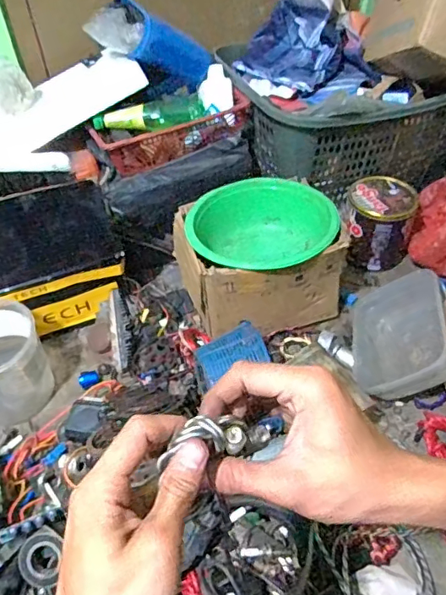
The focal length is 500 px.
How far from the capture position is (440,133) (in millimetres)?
1117

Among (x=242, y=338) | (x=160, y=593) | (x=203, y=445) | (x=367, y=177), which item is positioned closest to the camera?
(x=160, y=593)

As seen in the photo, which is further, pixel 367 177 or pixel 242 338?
pixel 367 177

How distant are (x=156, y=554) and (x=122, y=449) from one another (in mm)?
55

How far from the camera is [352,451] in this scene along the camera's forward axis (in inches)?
10.82

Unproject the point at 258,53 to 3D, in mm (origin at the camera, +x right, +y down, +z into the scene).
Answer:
(82, -569, 1157)

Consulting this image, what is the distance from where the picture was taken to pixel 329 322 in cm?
102.4

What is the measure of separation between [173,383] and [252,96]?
1.913 ft

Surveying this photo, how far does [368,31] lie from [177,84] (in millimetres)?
481

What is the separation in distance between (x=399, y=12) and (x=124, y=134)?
2.056 ft

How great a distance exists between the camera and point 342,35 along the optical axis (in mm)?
1129

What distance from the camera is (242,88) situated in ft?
3.385

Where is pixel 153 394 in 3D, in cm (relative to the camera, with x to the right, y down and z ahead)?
(-11.8, 16.4, 85.2)

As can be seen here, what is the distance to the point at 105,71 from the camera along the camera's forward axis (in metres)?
0.992

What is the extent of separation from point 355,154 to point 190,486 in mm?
951

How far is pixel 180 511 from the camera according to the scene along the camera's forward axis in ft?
0.839

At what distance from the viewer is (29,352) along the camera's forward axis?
0.855m

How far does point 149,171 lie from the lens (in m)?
1.015

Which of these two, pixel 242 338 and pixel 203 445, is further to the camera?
pixel 242 338

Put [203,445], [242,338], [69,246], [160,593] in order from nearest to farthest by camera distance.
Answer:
1. [160,593]
2. [203,445]
3. [242,338]
4. [69,246]

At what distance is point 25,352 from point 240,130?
618mm

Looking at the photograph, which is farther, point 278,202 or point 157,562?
point 278,202

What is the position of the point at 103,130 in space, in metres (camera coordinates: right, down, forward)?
(-0.238, -0.333, 0.994)
